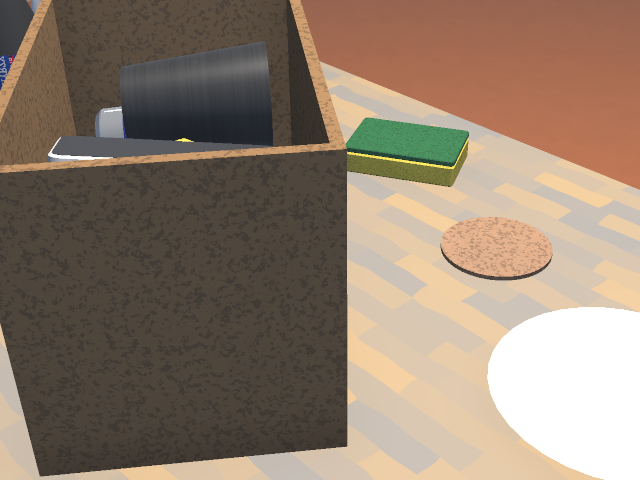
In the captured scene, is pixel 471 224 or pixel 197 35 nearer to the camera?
pixel 197 35

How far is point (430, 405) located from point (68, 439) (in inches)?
9.60

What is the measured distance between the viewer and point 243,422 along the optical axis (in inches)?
23.01

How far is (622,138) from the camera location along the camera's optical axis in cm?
250.5

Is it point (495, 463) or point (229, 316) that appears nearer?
point (229, 316)

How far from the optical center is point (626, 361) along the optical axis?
668 millimetres

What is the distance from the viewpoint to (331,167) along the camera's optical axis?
0.493m

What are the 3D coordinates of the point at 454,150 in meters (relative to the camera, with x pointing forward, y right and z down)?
(0.903, 0.133, -0.088)

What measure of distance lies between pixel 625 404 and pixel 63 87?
1.610 feet

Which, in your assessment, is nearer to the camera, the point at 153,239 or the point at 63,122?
the point at 153,239

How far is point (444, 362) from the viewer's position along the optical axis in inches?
26.65

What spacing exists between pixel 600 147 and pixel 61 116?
6.548 feet

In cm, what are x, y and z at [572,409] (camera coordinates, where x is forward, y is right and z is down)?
(62.7, 17.3, 11.6)

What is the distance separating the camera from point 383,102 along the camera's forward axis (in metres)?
1.073

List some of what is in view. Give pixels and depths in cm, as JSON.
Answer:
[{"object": "coaster", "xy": [496, 248], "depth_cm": 79.8}]

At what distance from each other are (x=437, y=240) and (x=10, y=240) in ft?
1.388

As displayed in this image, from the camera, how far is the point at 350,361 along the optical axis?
2.230 feet

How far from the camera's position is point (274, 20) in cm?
74.7
